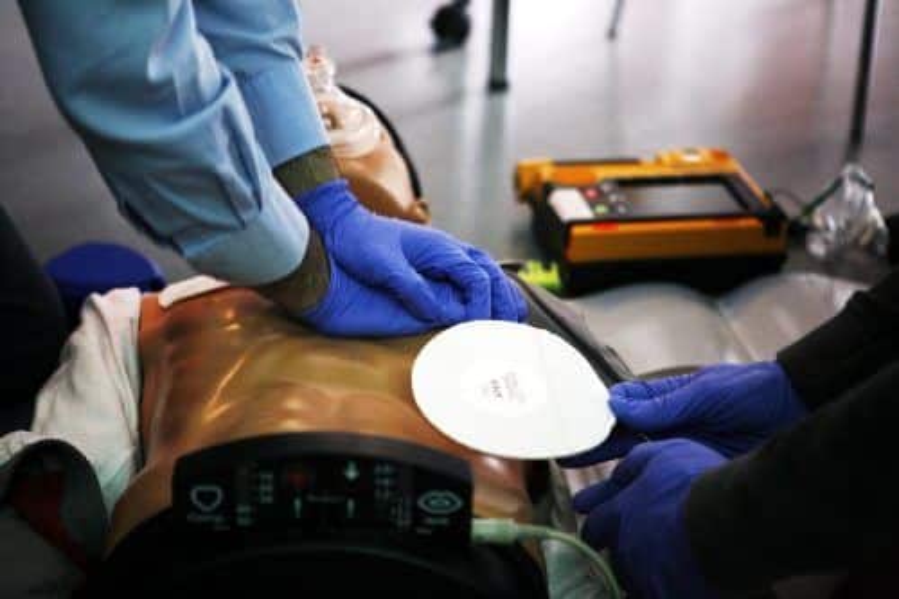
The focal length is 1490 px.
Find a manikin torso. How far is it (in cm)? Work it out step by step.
Pixel: (277, 393)
Opposite edges: (144, 375), (522, 464)
Apparent span = sqrt((522 - 144)**2 + (464 - 375)**2) = 388 px
True span ~ 29.6 cm
Distance = focal length * true span / apparent span = 1490 * 29.6 / 388 = 113.7 cm
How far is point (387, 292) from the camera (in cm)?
124.3
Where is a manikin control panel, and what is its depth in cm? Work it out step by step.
Pixel: (324, 488)
Opposite edges: (173, 484), (468, 495)
Apparent span = sqrt((468 - 173)**2 + (495 - 484)**2) = 295 px
True span ~ 19.2 cm
Distance = focal length * true span / apparent span = 1490 * 19.2 / 295 = 97.0 cm
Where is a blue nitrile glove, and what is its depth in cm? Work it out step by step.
Pixel: (703, 409)
Opposite edges: (563, 461), (797, 396)
Apparent span = sqrt((797 - 563)**2 + (461 - 396)**2) = 243 px
True span ~ 20.0 cm
Distance = focal length * true span / apparent span = 1490 * 20.0 / 243 = 122.6 cm
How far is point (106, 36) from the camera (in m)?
1.00
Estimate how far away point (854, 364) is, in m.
1.20
